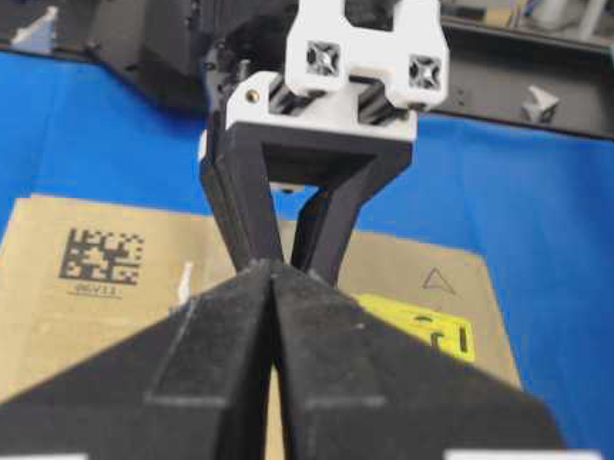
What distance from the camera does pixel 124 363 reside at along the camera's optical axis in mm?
91

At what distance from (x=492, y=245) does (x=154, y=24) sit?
296 millimetres

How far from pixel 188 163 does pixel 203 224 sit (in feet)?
0.763

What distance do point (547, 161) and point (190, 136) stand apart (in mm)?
271

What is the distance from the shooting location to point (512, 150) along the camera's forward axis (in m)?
0.711

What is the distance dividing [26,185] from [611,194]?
1.368 ft

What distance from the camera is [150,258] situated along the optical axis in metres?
0.373

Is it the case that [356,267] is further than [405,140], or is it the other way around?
[356,267]

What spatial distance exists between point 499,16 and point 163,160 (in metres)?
0.584

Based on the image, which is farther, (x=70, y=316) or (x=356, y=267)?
(x=356, y=267)

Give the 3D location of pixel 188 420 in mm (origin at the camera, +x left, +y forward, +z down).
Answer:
(10, 74, 15)

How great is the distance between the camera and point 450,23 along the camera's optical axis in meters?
0.819

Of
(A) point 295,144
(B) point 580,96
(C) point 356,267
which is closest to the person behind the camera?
(A) point 295,144

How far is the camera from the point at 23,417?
74 mm

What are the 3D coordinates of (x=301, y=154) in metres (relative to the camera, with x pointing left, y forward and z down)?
(0.002, 0.282, -0.023)

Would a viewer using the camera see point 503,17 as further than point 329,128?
Yes

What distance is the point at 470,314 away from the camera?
1.260ft

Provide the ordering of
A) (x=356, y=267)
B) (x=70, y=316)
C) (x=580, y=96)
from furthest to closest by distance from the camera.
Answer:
(x=580, y=96)
(x=356, y=267)
(x=70, y=316)

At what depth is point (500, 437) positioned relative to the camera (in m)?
0.074

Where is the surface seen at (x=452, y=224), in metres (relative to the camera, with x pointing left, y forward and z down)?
(-0.097, 0.621, -0.004)

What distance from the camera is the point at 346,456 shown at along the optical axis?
7.2 cm

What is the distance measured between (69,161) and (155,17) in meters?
0.149

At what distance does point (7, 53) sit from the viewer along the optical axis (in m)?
0.688
